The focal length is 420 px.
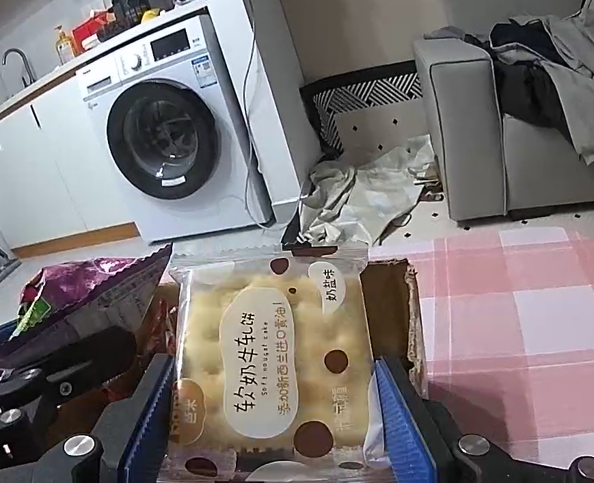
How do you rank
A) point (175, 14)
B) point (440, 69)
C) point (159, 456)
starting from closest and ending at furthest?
point (159, 456) → point (440, 69) → point (175, 14)

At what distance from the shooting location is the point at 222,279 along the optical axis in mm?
134

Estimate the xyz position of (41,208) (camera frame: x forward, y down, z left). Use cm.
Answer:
(257.3, -25.5, 181.1)

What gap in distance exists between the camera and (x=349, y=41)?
225.1 cm

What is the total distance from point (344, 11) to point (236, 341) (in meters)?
2.47

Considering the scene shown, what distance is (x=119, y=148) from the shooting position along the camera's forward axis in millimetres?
2017

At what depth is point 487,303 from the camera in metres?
0.41

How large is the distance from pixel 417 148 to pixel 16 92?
3.07 metres

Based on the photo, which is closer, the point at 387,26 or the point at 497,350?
the point at 497,350

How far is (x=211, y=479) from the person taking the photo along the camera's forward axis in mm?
101

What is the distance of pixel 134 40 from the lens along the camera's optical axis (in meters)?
1.81

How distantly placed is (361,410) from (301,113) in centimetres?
229.5

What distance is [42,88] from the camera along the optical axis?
2068 millimetres

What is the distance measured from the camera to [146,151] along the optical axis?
2064 millimetres

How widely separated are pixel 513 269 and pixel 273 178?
67.36 inches

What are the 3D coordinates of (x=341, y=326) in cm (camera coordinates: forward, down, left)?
(12.5, 2.6, -1.4)

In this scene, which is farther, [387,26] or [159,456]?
[387,26]

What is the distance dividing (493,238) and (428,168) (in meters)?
1.71

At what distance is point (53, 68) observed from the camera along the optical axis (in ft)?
8.52

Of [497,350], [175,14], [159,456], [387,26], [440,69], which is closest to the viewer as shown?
[159,456]

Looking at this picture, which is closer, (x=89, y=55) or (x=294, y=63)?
(x=89, y=55)

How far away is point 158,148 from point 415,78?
1.50m

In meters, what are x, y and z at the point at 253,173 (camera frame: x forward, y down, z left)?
(2.040, -0.336, 0.210)
